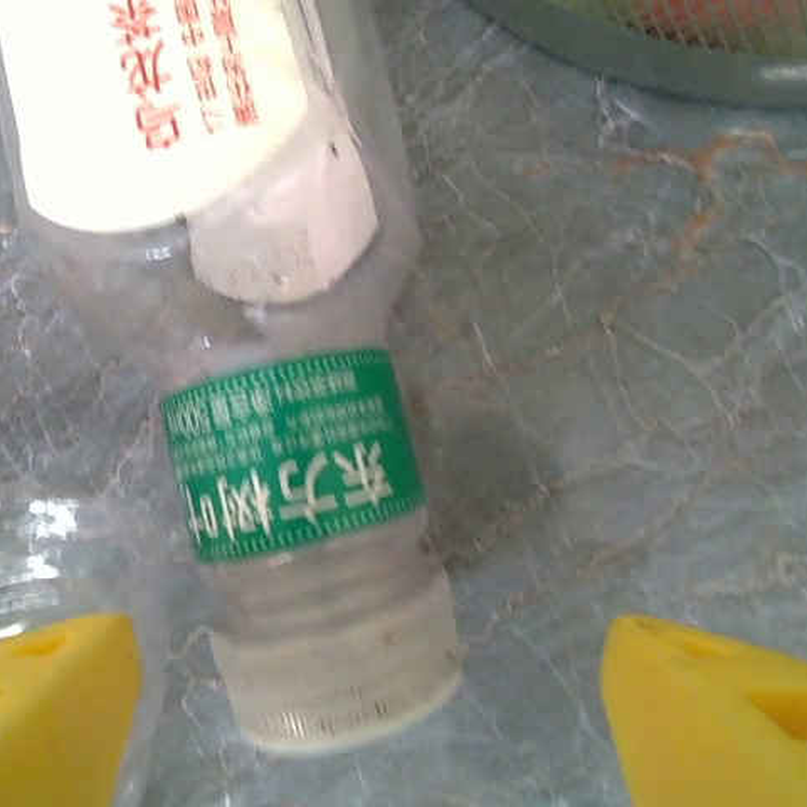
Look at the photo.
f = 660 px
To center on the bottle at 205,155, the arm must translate left.
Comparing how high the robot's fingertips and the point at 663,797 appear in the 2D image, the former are higher.
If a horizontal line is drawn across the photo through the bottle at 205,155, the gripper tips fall below it.
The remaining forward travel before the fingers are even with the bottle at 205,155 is 0.9 in.
